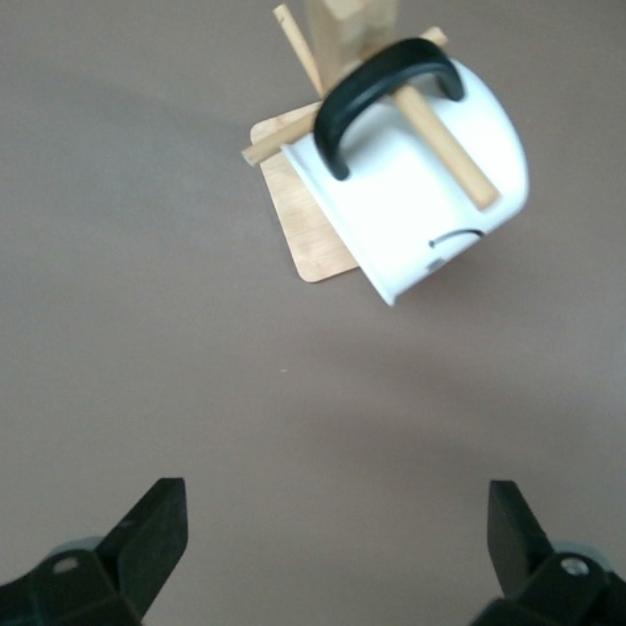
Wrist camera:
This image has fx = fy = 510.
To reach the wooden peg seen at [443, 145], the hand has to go right.
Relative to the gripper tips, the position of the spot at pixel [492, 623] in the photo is lower.
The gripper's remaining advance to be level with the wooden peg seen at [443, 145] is 1.3 inches.
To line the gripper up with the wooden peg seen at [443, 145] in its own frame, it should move 1.5 inches right and 4.8 inches up.
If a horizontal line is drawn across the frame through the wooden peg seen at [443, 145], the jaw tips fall below it.
